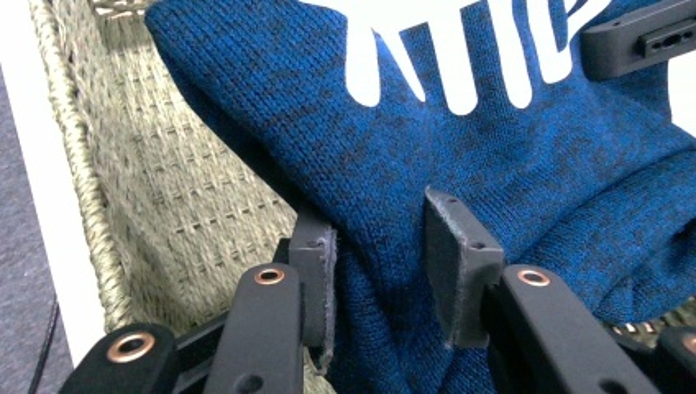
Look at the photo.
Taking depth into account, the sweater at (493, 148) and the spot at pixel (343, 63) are 3 inches apart.
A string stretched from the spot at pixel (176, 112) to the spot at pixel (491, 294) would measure 10 inches.
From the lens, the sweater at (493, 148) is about 5 inches away.
